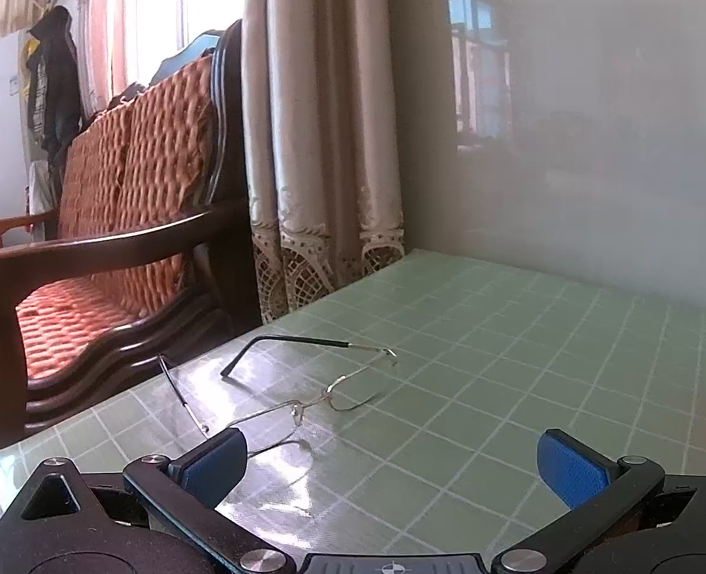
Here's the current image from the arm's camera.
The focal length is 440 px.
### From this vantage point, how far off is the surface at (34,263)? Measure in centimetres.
45.2

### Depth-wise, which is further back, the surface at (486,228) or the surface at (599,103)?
surface at (486,228)

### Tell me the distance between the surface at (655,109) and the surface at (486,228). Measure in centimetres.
26.7

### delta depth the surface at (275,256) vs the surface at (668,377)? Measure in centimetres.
35.6

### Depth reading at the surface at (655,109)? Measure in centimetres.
36.4

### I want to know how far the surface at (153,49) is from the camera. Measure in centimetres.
127.2

